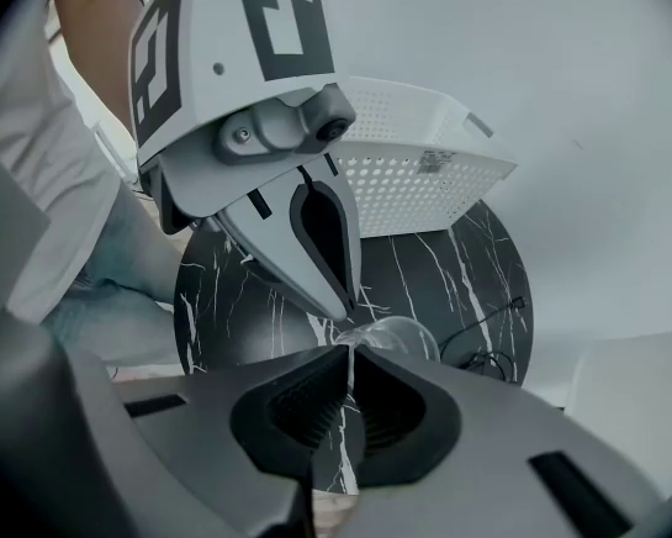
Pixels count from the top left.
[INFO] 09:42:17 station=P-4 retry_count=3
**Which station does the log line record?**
P-4

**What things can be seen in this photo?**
A white perforated basket, a clear item, a thin black cable, a round black table with white veins, two grippers and part of a person.

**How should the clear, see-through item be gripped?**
Gently, without squeezing hard

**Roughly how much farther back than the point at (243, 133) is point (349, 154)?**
Roughly 3.8 in

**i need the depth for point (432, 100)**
Roughly 11.1 in

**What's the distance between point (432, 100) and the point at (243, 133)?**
Roughly 17.6 in

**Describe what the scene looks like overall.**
Two grey grippers are over a round black table with white marble-like veins, and the nearer one is at a clear, see-through item. A white basket with holes stands toward the back of the table, and a thin black cable lies on the right. A person in a light top and blue jeans is partly visible on the left, and a pale wall is behind.

